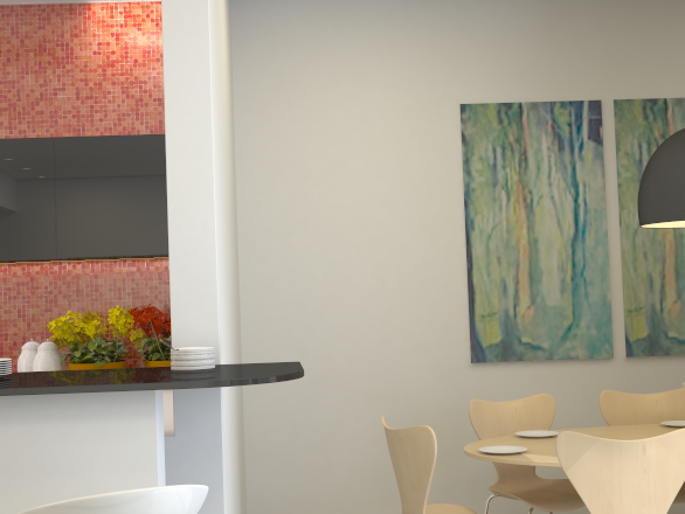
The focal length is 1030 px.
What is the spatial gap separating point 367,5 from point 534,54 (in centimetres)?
102

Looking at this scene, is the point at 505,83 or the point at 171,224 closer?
the point at 171,224

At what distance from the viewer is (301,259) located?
19.5 feet

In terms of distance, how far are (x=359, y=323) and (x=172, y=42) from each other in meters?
2.80

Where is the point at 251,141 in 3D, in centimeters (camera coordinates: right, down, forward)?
(-52, -67, 596)

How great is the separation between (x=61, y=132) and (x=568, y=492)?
133 inches

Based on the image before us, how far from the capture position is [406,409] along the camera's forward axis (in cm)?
596

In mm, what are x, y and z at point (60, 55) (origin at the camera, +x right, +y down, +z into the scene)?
(-1626, -1161, 5909)

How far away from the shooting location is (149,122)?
5.93 meters

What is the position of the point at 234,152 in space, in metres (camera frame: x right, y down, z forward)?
(-0.61, -0.59, 5.81)

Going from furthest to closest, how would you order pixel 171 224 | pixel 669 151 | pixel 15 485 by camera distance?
pixel 669 151 → pixel 171 224 → pixel 15 485

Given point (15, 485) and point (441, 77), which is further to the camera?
point (441, 77)

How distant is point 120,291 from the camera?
231 inches

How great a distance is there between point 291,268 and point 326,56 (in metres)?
1.25

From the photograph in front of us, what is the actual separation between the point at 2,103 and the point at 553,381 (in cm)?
355

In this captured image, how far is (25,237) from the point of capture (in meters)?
5.50

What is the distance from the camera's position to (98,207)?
5535mm

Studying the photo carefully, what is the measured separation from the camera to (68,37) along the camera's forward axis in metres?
5.92

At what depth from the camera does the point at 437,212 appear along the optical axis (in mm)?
6020

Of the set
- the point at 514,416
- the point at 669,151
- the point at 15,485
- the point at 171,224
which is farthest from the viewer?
the point at 514,416

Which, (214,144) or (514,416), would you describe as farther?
(514,416)

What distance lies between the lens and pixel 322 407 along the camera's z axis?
5921 mm

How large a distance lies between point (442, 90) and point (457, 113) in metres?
0.16
